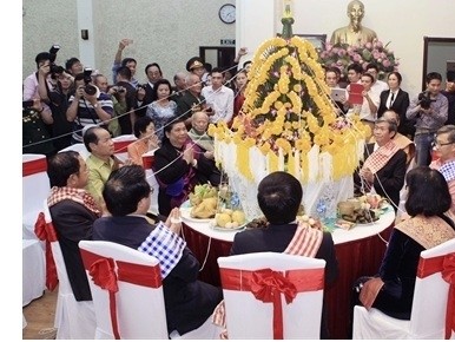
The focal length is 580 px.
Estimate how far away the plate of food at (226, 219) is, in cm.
282.1
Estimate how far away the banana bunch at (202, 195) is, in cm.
311.7
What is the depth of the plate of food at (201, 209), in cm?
299.4
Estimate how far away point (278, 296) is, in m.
1.98
